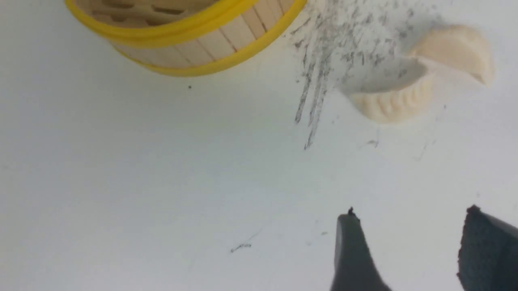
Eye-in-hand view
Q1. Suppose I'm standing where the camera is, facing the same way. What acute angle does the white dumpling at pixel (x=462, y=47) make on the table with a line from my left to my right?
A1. 30°

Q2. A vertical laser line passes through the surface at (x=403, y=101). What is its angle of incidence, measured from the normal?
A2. 58°

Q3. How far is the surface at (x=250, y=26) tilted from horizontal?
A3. 87°

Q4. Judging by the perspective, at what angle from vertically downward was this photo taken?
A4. 23°

